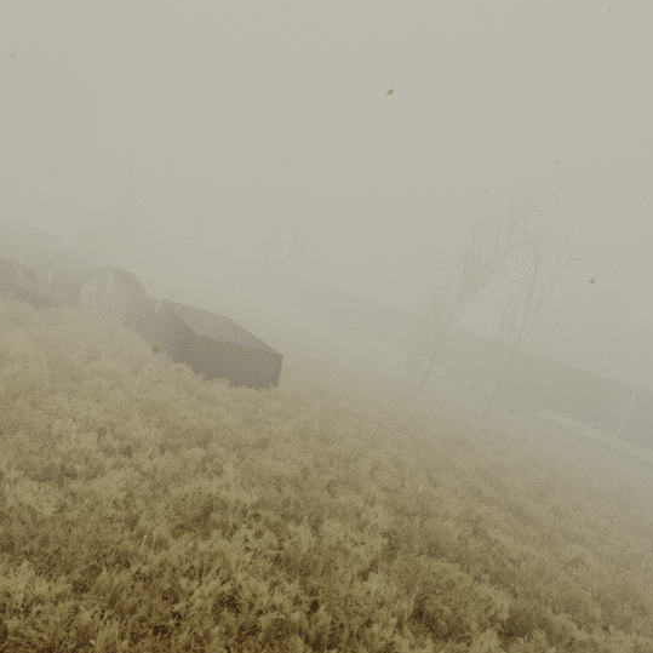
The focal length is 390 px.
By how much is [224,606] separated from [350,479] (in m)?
3.73

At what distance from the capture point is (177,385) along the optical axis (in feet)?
32.2

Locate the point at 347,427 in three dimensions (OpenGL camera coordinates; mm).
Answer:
(603, -2844, -10708)

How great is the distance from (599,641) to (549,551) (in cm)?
300

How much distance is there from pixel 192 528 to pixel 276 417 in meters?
4.71

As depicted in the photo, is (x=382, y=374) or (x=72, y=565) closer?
(x=72, y=565)

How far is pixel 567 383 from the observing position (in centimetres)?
2875

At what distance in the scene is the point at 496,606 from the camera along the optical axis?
514 centimetres

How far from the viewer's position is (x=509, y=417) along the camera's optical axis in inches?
1035

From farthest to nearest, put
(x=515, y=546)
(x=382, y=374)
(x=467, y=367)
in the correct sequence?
1. (x=467, y=367)
2. (x=382, y=374)
3. (x=515, y=546)

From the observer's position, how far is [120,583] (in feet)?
12.4

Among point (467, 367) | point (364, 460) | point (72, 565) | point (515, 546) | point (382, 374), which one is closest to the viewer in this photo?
point (72, 565)

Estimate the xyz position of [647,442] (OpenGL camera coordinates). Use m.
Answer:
(22.19, -8.09, -25.15)

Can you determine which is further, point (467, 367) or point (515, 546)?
point (467, 367)

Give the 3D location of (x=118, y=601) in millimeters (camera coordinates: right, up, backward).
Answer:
(-1880, -2508, -3535)

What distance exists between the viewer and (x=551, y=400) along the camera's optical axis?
1149 inches

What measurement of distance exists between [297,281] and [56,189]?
26.7m

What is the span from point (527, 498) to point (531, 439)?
40.6 feet

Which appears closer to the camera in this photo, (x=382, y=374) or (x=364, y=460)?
(x=364, y=460)

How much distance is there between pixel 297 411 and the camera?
1164 cm

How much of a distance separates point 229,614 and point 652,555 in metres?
11.1
